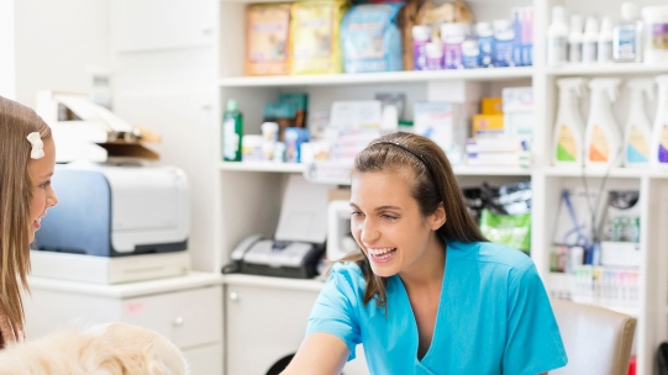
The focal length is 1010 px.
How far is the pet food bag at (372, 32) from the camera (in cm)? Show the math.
Edge pixels: (372, 2), (372, 72)
Physical span ~ 28.3 cm
Apparent span = 72 - 2 = 70 px
Distance = focal length * physical span / apparent span = 1010 * 28.3 / 70 = 408.3 cm
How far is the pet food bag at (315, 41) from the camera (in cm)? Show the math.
Edge pixels: (319, 0), (319, 74)
Physical span ~ 31.8 cm
Apparent span = 74 - 0 = 74 px
Distance = focal length * physical span / apparent span = 1010 * 31.8 / 74 = 434.0 cm
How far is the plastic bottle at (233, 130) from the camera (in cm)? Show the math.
Edge pixels: (232, 99), (231, 161)
Physical span ~ 27.4 cm
Apparent span = sqrt((232 - 231)**2 + (161 - 99)**2) = 62 px
Distance = focal length * physical span / apparent span = 1010 * 27.4 / 62 = 446.4 cm
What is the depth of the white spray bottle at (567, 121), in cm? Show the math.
Edge pixels: (572, 78), (567, 164)
Physical span ~ 31.7 cm
Apparent span = sqrt((572 - 567)**2 + (164 - 78)**2) = 86 px
Distance = focal length * physical span / apparent span = 1010 * 31.7 / 86 = 372.3 cm
